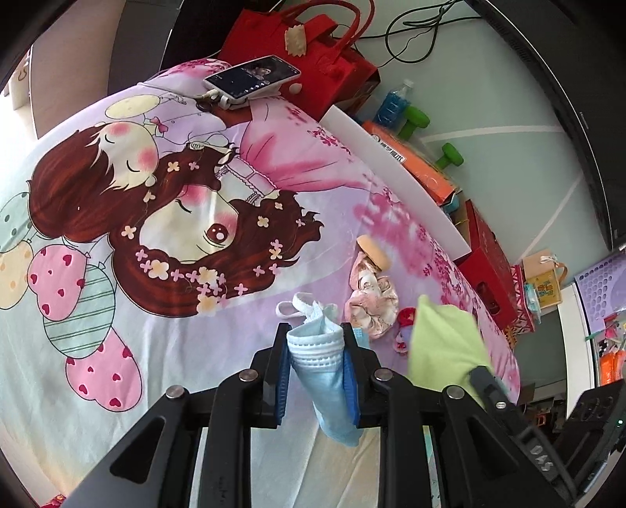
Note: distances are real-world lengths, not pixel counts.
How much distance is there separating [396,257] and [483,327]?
312 millimetres

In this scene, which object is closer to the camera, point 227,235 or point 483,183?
point 227,235

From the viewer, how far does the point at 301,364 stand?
99 millimetres

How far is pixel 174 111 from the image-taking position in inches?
7.82

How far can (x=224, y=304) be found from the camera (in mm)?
177

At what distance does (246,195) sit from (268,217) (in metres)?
0.032

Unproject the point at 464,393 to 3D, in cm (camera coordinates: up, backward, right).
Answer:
(-4.3, -6.3, 5.3)

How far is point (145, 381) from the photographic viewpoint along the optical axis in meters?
0.123

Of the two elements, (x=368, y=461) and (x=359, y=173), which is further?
(x=359, y=173)

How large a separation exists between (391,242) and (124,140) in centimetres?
35.4

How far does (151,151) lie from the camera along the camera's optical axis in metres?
0.175

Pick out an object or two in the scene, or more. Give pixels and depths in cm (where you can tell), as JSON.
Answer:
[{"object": "pink floral scrunchie", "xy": [372, 303], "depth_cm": 23.0}, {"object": "phone", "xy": [252, 76], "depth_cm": 27.0}, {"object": "tan sponge", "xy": [375, 250], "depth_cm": 25.4}, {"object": "bunched light-blue face mask", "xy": [319, 354], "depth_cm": 9.5}, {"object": "cloth", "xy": [444, 344]}, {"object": "cartoon bedsheet", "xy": [157, 219], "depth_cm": 16.9}]

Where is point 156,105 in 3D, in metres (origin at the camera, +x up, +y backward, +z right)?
(0.186, -0.182, -0.176)

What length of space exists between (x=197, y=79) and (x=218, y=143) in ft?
0.492

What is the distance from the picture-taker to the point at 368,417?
0.214ft

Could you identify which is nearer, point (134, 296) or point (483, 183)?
point (134, 296)

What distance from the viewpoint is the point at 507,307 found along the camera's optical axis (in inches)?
20.88

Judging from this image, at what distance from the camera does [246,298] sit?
0.621ft
